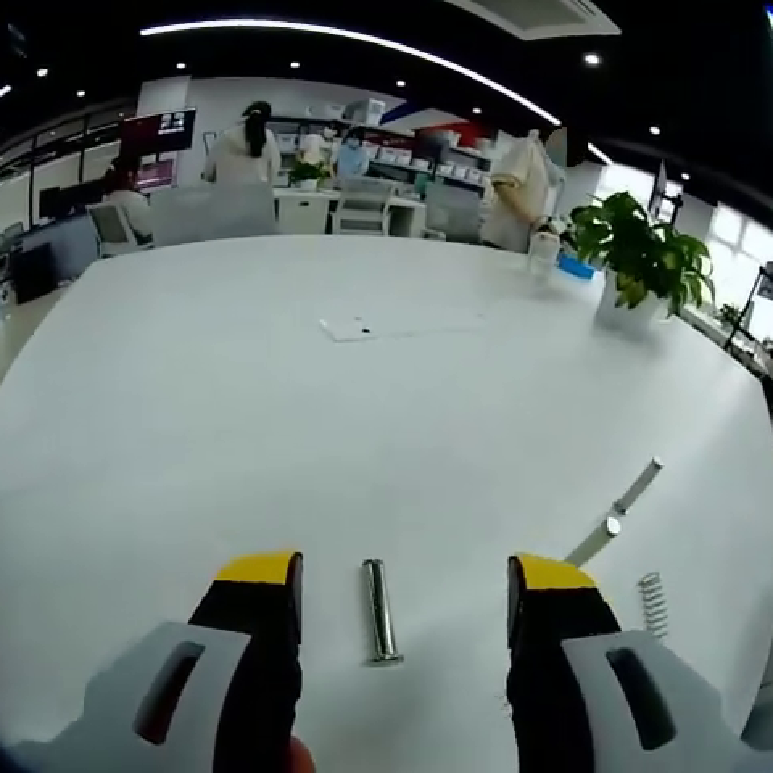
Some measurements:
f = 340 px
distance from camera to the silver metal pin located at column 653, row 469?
213 mm.
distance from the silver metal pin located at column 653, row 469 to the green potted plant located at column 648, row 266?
590 mm.
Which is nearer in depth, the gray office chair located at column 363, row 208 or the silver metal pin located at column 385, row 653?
The silver metal pin.
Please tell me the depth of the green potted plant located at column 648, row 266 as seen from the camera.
565 mm.
